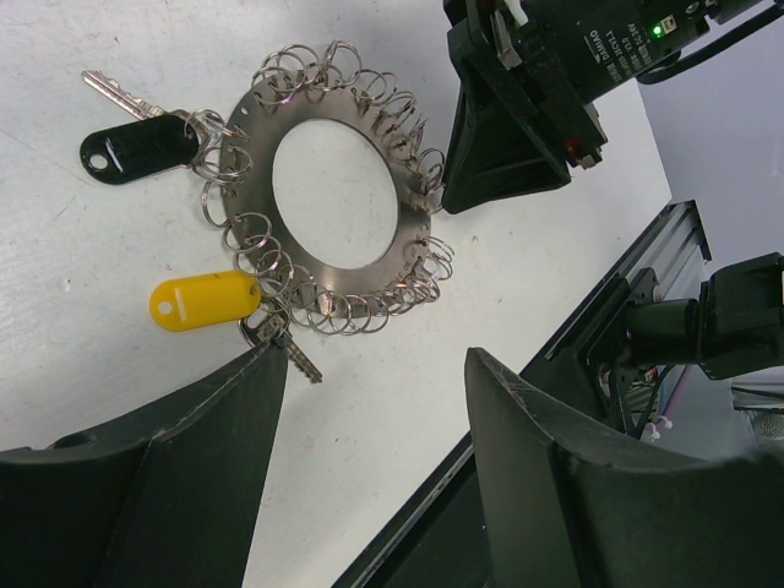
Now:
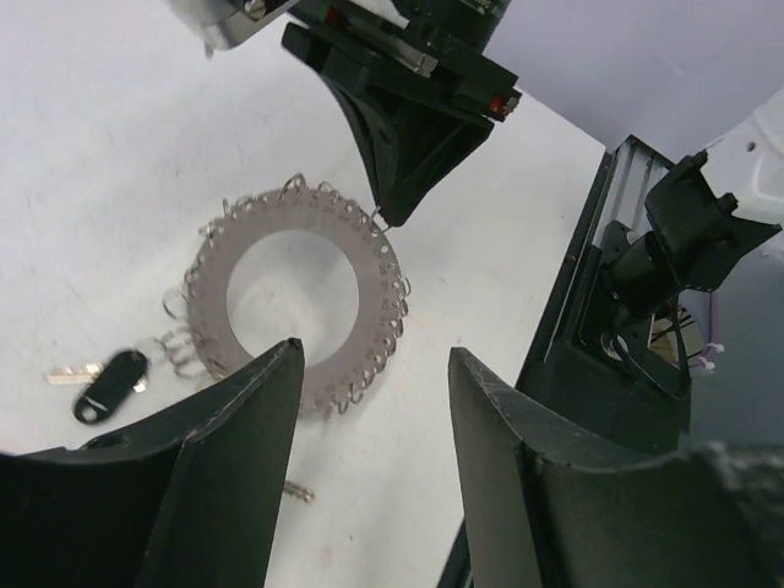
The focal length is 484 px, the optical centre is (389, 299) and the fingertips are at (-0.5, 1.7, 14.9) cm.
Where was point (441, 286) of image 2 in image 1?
[507, 237]
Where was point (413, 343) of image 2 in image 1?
[463, 281]
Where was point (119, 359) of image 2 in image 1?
[168, 120]
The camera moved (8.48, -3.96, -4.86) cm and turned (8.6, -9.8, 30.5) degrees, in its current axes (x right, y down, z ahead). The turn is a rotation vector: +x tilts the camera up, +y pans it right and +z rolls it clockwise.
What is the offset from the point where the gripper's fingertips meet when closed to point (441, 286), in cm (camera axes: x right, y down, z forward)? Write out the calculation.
Same point in image 1: (507, 237)
Lens distortion: small
Corrected for the turn = (507, 237) rotated by (-8.6, 9.8, -30.5) degrees = (561, 230)
Parallax in x = 561 - 441 = 120 px
Pixels from centre = 561 - 389 = 172 px
Depth = (focal length × move right - pixels from centre × move ahead) / parallax = (484 × 8.48 - 172 × (-4.86)) / 120 = (4104.32 - (-835.92)) / 120 = 4940.24 / 120 = 41.2 cm
Right of the camera = (x - centre x) × depth / focal length = (441 - 389) × 41.2 / 484 = 4.4 cm
Down from the camera = (y - centre y) × depth / focal length = (286 - 299) × 41.2 / 484 = -1.1 cm
From the fingertips = (right, down, depth) - fingertips = (4.4, -1.1, 41.2) - (-0.5, 1.7, 14.9) = (4.9, -2.8, 26.3) cm
Is that point where the fingertips would close? no
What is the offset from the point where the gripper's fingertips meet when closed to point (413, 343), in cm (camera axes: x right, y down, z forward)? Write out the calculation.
Same point in image 1: (463, 281)
Lens distortion: small
Corrected for the turn = (463, 281) rotated by (-8.6, 9.8, -30.5) degrees = (546, 293)
Parallax in x = 546 - 413 = 133 px
Pixels from centre = 546 - 389 = 157 px
Depth = (focal length × move right - pixels from centre × move ahead) / parallax = (484 × 8.48 - 157 × (-4.86)) / 133 = (4104.32 - (-763.02)) / 133 = 4867.34 / 133 = 36.6 cm
Right of the camera = (x - centre x) × depth / focal length = (413 - 389) × 36.6 / 484 = 1.8 cm
Down from the camera = (y - centre y) × depth / focal length = (343 - 299) × 36.6 / 484 = 3.3 cm
From the fingertips = (right, down, depth) - fingertips = (1.8, 3.3, 36.6) - (-0.5, 1.7, 14.9) = (2.3, 1.6, 21.7) cm
Is that point where the fingertips would close? no
